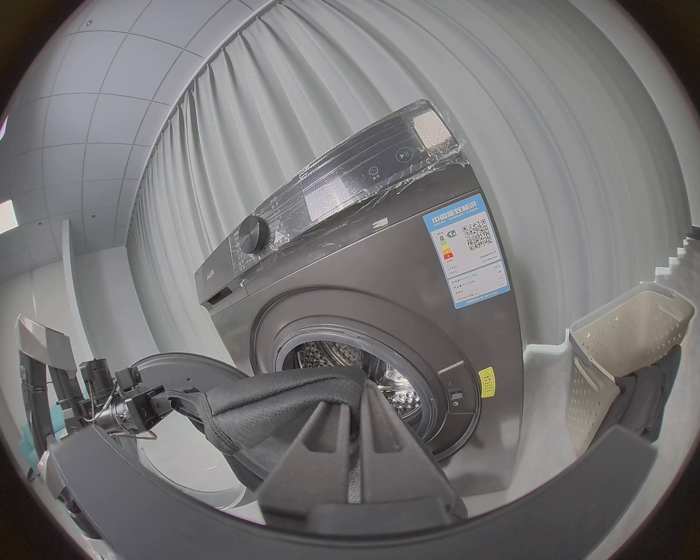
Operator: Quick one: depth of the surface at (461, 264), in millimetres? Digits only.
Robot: 187
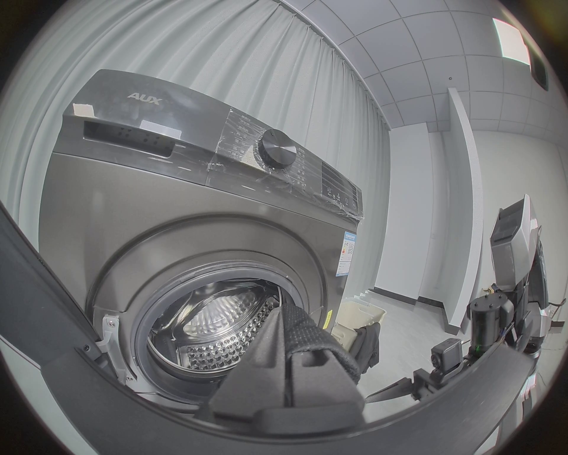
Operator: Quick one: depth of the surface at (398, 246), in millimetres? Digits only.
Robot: 1957
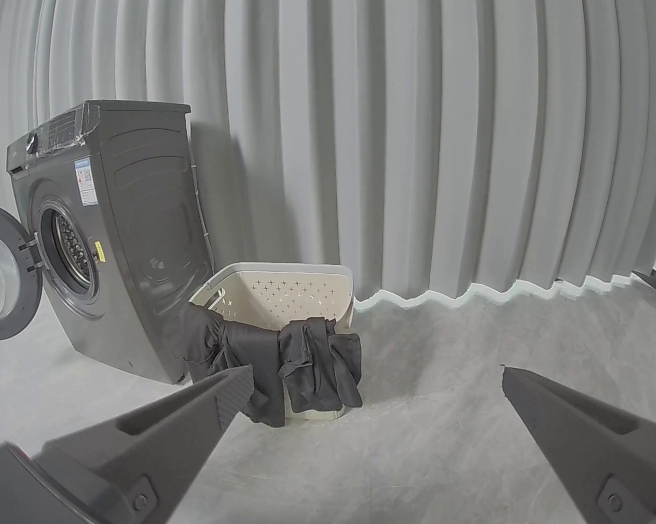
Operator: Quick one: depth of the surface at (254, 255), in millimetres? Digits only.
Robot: 1145
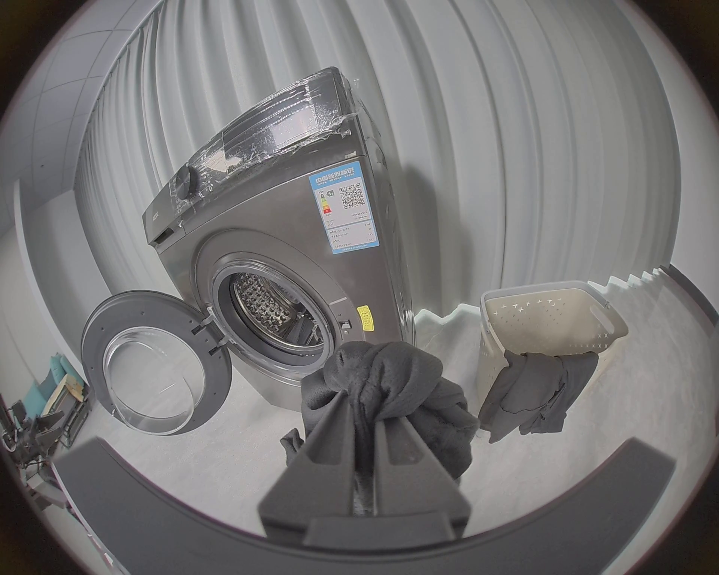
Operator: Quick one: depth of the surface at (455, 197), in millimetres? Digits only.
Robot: 706
